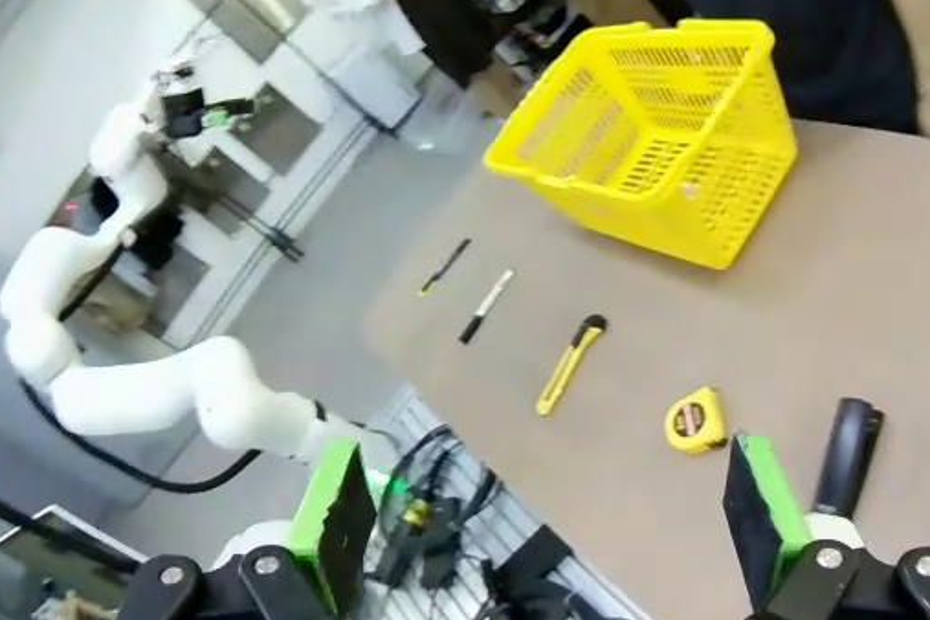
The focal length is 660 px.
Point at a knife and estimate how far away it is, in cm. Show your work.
Position in the image: (571, 365)
Edges: (538, 412), (600, 316)
Size in the image = sqrt((600 - 538)**2 + (412 - 316)**2) = 114 px
Physical size ~ 14.4 cm
Depth = focal length * physical size / size in the image = 660 * 14.4 / 114 = 83.4 cm
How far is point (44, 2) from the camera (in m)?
3.274
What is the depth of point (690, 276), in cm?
79.9
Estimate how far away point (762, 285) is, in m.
0.721
